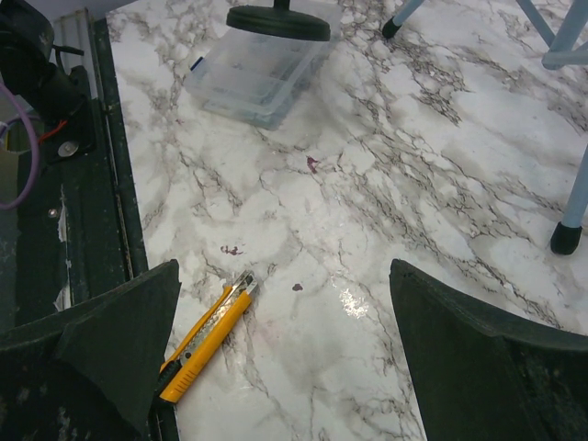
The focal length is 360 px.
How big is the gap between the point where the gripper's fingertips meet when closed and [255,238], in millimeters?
233

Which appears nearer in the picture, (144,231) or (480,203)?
(480,203)

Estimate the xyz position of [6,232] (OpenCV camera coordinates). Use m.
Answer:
(-0.358, 0.012, 0.439)

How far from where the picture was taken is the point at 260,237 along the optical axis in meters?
0.379

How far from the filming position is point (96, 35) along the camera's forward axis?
64.0 centimetres

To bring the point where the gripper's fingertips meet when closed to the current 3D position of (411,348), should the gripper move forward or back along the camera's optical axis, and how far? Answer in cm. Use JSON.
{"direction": "back", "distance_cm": 2.7}

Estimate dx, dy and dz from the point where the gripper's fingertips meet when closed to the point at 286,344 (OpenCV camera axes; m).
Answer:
(-0.004, 0.089, 0.173)

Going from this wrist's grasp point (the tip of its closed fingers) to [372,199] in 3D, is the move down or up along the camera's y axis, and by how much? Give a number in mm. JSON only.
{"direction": "up", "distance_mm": 44}

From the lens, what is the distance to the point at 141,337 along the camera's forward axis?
4.46 inches

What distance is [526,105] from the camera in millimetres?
404

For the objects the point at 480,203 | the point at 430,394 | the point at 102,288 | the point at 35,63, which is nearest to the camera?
the point at 430,394

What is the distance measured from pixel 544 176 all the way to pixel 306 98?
28.5 cm

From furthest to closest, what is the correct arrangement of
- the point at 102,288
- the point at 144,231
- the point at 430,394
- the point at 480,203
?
the point at 144,231 > the point at 102,288 > the point at 480,203 > the point at 430,394

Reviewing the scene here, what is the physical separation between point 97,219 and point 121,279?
0.094 meters

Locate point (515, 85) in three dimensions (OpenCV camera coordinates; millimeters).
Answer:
(258, -162, 420)

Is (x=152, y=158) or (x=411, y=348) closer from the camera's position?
(x=411, y=348)

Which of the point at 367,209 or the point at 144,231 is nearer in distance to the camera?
the point at 367,209

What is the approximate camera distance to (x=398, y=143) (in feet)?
1.338

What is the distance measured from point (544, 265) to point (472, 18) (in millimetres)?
363

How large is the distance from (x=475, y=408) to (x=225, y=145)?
1.373ft

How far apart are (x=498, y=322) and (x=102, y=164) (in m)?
0.501

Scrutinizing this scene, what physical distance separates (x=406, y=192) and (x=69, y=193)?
1.350 feet

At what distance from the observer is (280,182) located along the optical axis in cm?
40.9

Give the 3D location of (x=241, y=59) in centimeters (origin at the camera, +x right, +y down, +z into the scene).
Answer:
(-7.5, -22.0, 48.0)

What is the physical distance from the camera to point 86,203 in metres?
0.442

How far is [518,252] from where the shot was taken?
326 millimetres

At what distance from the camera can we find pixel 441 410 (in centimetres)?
9.6
